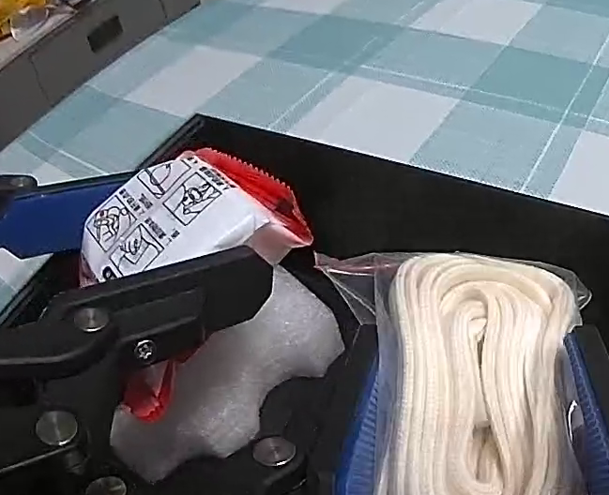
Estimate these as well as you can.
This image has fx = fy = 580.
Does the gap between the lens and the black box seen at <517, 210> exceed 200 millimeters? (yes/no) No
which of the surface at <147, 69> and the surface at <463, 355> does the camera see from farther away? The surface at <147, 69>
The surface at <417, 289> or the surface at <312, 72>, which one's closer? The surface at <417, 289>
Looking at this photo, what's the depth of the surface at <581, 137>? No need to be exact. 267 millimeters
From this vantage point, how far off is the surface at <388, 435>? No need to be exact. 106 millimeters
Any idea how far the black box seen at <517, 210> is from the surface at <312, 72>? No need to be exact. 242 millimeters
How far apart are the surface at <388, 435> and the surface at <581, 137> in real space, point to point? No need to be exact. 224 millimeters
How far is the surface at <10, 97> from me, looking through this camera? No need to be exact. 826 millimeters
